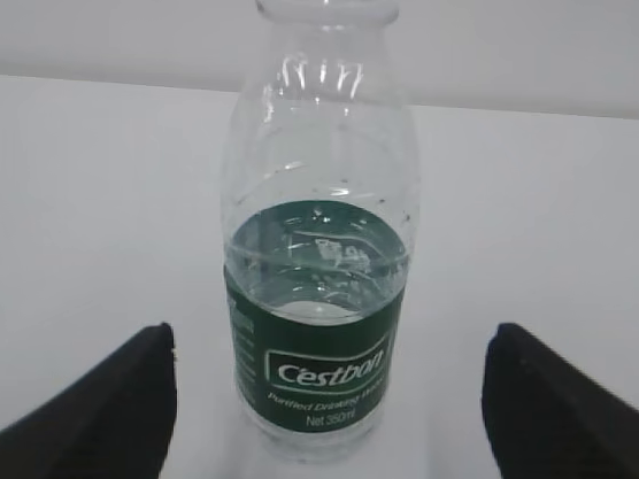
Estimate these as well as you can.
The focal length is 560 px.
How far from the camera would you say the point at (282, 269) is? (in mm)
The camera is separated from the point at (282, 269) by 158 mm.
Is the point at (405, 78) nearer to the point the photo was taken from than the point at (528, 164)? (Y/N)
N
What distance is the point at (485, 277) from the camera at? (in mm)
In camera coordinates, the point at (485, 277) has a depth of 290 mm.
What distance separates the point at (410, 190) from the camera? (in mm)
The point at (410, 190) has a depth from the camera of 347 mm.
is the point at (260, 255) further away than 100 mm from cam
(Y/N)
Y
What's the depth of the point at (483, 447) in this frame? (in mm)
The estimated depth of the point at (483, 447) from the camera is 217 mm.
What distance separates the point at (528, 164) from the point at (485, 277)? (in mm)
Taking depth into account, the point at (528, 164) and the point at (485, 277) are 122 mm apart.
